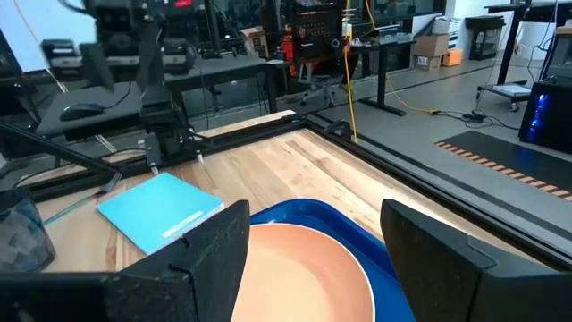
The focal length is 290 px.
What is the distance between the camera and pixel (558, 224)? 1.62 meters
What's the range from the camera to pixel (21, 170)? 2.55 meters
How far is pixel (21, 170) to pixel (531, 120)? 4.47 meters
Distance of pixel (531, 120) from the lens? 2.45 meters
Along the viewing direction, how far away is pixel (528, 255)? 0.38 meters
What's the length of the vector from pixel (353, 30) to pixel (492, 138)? 1.65 meters
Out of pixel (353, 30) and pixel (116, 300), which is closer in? Pixel (116, 300)
